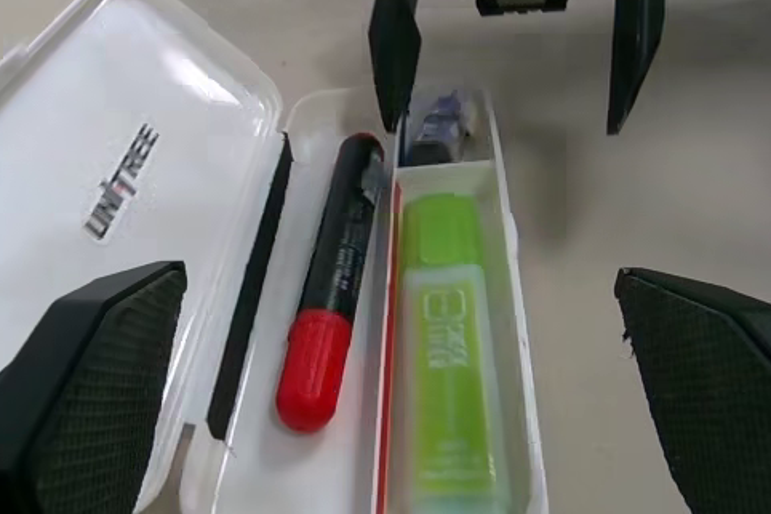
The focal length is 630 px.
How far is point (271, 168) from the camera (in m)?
0.235
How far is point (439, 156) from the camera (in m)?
0.249
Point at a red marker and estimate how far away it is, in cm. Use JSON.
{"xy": [320, 330], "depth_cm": 19.5}
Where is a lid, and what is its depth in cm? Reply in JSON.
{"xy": [117, 146], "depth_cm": 19.1}
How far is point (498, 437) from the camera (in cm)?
16.4
